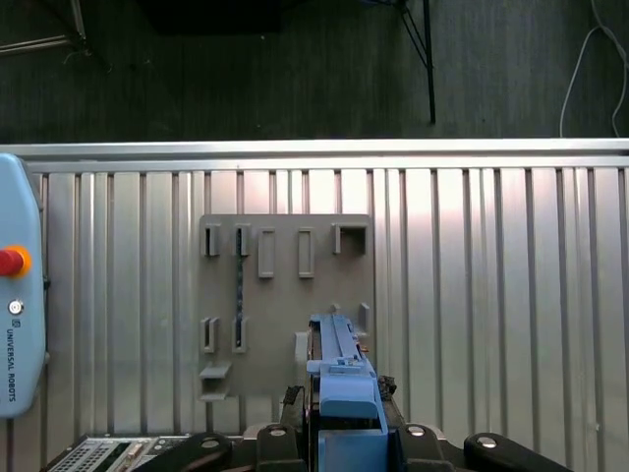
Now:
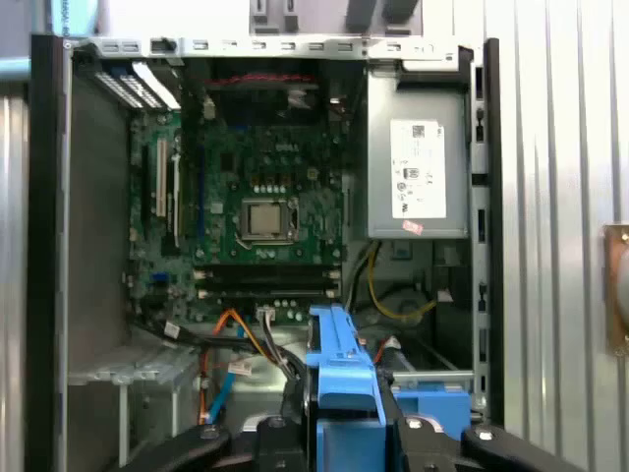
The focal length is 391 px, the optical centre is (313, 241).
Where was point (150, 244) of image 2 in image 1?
out of view
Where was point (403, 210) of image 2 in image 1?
out of view
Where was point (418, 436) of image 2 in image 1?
on the gripper
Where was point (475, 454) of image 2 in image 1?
on the gripper
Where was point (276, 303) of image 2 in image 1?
out of view
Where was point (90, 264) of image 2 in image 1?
out of view
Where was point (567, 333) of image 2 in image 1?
out of view
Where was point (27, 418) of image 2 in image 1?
out of view
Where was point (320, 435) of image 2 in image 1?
on the gripper
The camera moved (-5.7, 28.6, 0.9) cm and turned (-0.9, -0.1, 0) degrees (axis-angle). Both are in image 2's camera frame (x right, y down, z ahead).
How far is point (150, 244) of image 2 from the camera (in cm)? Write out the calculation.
In image 1: out of view, so can't triangulate
Depth ~ 43.9 cm
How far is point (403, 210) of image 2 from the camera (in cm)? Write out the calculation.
In image 1: out of view, so can't triangulate
Depth ~ 30.6 cm
